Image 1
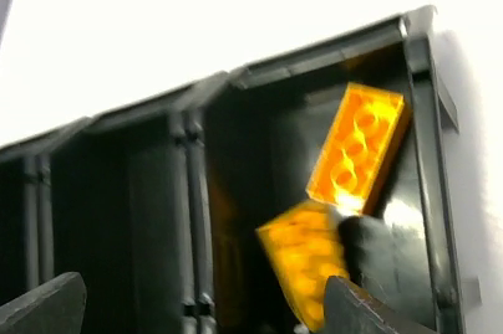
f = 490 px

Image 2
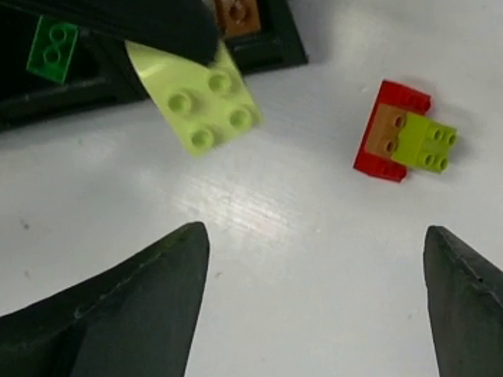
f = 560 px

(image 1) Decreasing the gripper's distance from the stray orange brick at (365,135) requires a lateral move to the right.
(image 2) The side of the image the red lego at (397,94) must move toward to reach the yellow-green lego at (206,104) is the left.
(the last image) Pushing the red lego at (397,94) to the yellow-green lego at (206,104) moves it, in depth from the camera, closer
